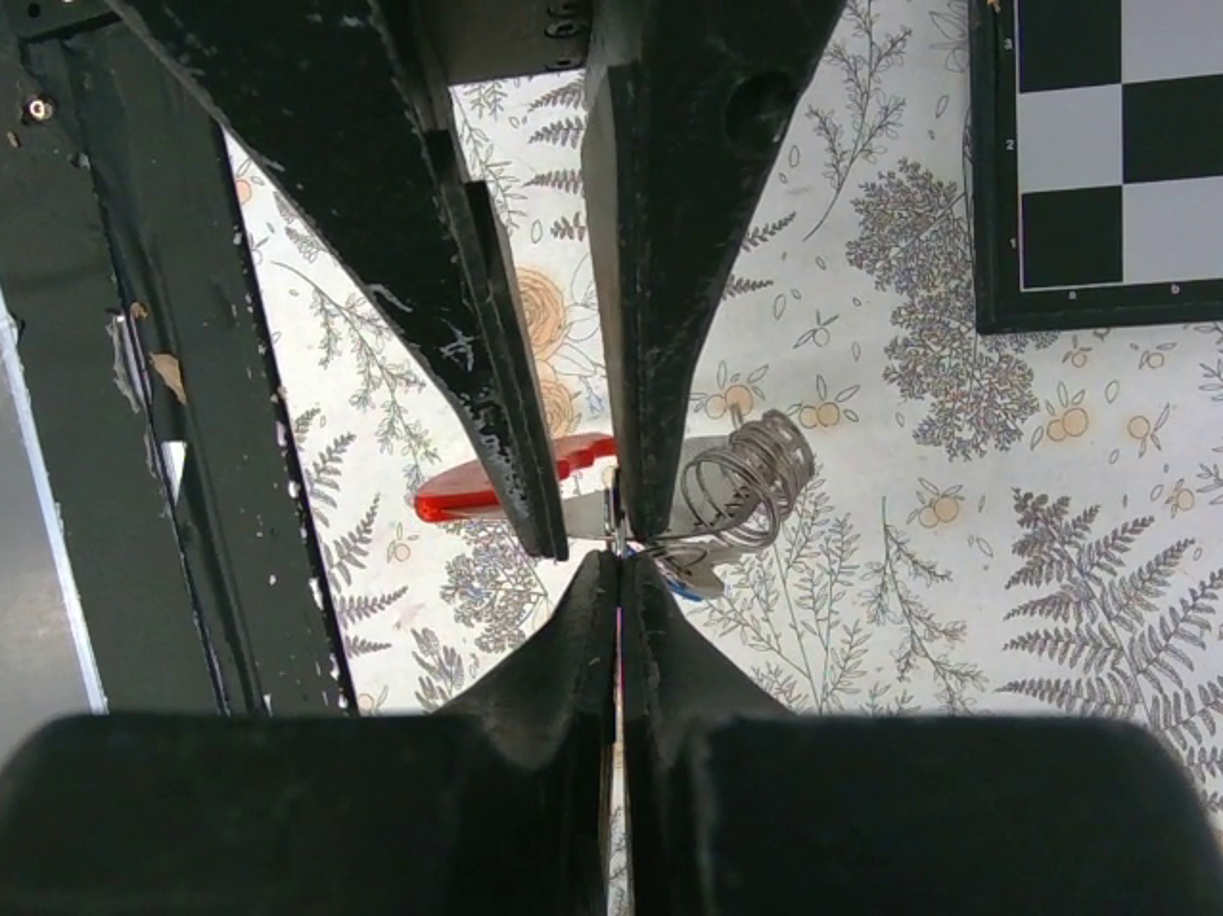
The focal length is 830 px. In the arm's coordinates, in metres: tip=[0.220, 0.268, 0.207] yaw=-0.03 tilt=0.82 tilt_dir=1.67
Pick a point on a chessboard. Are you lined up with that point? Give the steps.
Chessboard: at (1200, 125)
Spot straight below the gripper: (689, 477)
Offset right in the image ≈ 0.183 m
Offset up in the image ≈ 0.129 m
Image right, in the arm's axes = (cos(yaw), sin(yaw)) = (cos(-0.03), sin(-0.03)) = (1.000, -0.030)
Image up, in the arm's axes = (-sin(yaw), cos(yaw)) = (0.030, 1.000)
Move = offset right * image right + offset up * image up = 0.183 * (1.000, -0.030) + 0.129 * (0.030, 1.000) = (0.187, 0.124) m
Target = tip + move = (0.220, 0.268) + (0.187, 0.124) = (0.407, 0.392) m
Distance to move = sqrt(0.187^2 + 0.124^2) = 0.224 m
Lined up (within 0.02 m)? 0.224 >= 0.02, so no
